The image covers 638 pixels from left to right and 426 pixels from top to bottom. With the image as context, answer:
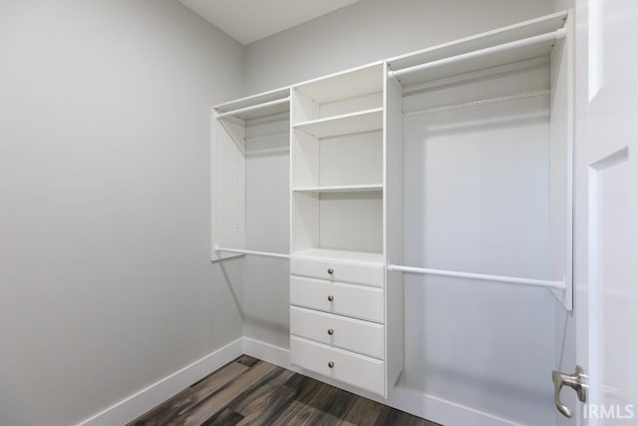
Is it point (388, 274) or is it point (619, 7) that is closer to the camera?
point (619, 7)

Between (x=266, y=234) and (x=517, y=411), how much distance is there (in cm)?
198

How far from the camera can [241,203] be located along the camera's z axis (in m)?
2.49

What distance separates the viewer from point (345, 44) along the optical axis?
6.66ft

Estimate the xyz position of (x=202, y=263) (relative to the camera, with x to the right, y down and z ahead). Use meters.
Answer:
(-0.90, 0.40, 2.20)

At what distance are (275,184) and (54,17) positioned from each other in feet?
5.07

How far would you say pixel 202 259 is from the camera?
2.20 metres

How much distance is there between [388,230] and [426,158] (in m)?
0.56

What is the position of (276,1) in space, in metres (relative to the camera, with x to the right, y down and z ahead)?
(-0.30, -1.48, 1.98)

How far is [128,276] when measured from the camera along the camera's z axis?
1746 mm

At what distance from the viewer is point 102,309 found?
163 cm

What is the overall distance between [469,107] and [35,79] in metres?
2.27

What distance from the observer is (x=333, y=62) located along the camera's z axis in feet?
6.83

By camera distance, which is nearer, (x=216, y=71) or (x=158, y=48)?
(x=158, y=48)

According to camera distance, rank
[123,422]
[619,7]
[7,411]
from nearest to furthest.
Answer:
[619,7], [7,411], [123,422]

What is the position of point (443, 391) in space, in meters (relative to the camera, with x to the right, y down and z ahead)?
(0.76, 1.10, 1.74)

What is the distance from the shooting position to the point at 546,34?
4.00 feet

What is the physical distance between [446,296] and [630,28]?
1.57 meters

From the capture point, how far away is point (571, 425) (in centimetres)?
104

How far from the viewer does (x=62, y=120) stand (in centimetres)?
146

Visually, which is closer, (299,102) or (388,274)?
(388,274)

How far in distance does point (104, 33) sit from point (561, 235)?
2.57m

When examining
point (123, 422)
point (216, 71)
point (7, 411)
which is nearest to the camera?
point (7, 411)
